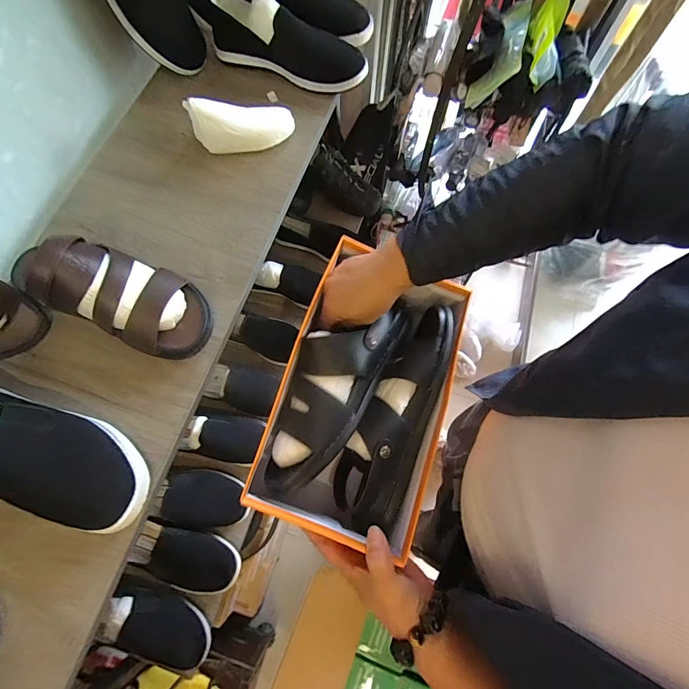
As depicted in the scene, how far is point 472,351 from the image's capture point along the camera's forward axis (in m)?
1.322

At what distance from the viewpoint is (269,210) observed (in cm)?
51.5

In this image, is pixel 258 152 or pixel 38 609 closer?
pixel 38 609

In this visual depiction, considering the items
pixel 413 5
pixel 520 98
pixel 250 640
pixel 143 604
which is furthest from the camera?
pixel 250 640

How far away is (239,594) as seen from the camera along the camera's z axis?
3.268 ft

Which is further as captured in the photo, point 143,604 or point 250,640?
point 250,640

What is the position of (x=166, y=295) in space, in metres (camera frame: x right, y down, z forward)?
(-0.213, -0.059, 0.447)

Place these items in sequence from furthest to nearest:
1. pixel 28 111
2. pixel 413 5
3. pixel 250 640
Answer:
pixel 250 640
pixel 413 5
pixel 28 111

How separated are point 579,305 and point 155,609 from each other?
1.575 meters

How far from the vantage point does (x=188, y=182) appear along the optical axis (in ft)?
1.753

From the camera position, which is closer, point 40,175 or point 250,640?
point 40,175

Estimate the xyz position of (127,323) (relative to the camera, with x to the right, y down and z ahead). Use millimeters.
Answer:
(-244, -23, 419)

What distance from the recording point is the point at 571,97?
72.7 cm

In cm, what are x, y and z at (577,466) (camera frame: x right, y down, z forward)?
(14.9, 7.8, 23.8)

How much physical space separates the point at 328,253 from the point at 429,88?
1.354 feet

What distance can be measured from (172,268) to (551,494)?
47.1 centimetres

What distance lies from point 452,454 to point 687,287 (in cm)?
40.8

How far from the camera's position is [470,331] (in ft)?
4.313

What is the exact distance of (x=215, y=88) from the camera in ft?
2.000

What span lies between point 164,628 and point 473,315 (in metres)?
1.172

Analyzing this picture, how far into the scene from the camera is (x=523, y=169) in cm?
32.2

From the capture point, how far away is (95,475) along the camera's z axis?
0.368 m

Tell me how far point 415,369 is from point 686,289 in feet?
0.868
